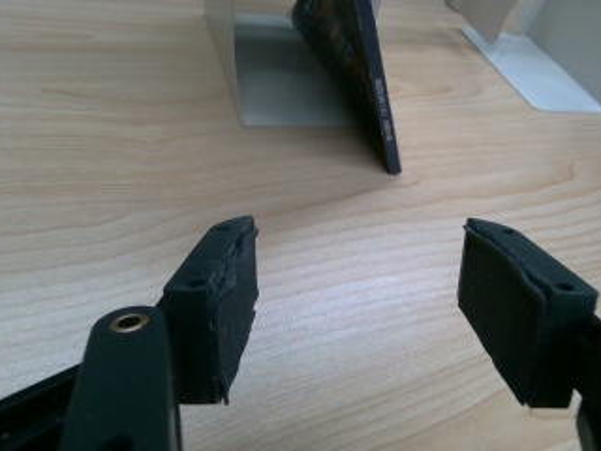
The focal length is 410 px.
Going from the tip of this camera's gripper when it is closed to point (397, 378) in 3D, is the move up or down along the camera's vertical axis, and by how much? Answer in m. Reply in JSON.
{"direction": "down", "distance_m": 0.053}

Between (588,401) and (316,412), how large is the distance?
97 millimetres

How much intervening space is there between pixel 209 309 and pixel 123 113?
0.611ft

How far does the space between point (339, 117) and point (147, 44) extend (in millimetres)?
134

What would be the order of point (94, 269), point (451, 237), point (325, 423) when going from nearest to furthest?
point (325, 423)
point (94, 269)
point (451, 237)

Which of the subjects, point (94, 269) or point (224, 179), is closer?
point (94, 269)

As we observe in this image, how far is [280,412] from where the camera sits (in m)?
0.142

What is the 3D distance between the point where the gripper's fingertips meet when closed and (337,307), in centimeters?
6.7

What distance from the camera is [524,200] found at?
0.801ft

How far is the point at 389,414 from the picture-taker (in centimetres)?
14.8

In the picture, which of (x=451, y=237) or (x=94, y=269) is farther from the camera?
(x=451, y=237)

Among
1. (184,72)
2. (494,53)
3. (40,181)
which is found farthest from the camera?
(494,53)

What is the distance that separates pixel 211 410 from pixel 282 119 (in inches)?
6.55

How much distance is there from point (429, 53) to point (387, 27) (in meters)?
0.048

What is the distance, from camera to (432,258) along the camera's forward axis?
0.200 meters

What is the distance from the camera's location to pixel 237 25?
306 millimetres

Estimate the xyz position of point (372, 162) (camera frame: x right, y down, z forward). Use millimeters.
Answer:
(43, -37, 238)

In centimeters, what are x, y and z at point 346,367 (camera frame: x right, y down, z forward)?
(1.8, 5.5, 15.6)

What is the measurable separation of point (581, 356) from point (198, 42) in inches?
11.35

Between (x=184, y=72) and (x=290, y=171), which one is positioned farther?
(x=184, y=72)

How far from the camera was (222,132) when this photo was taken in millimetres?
228

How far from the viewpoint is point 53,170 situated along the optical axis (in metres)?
0.189

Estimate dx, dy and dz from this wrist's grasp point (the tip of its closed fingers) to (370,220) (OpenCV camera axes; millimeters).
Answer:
(21, -9, 96)

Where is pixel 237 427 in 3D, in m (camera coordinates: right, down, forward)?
(-0.021, 0.068, 0.136)

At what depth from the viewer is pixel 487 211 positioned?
0.230 m

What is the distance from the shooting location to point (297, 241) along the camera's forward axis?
0.190 meters

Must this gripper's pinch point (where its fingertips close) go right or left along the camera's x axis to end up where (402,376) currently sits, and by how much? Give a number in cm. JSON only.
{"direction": "right", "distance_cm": 2.5}
